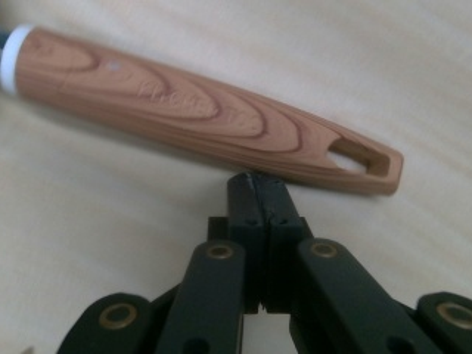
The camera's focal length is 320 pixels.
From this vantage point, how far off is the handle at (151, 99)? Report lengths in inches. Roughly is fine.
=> Looks like 4 in.
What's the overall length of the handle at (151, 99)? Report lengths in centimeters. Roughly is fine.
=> Approximately 15 cm.
